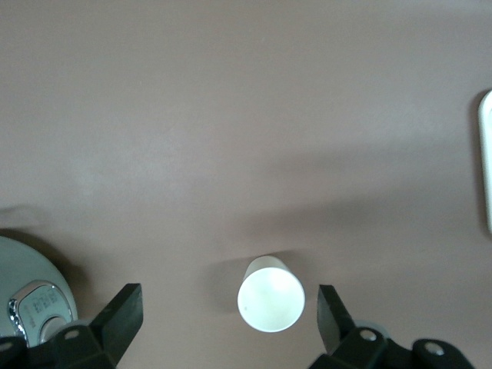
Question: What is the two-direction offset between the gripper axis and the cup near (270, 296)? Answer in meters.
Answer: It's 0.036 meters right and 0.078 meters down in the gripper's frame.

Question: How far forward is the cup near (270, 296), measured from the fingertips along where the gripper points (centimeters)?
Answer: It's 17.2 centimeters.

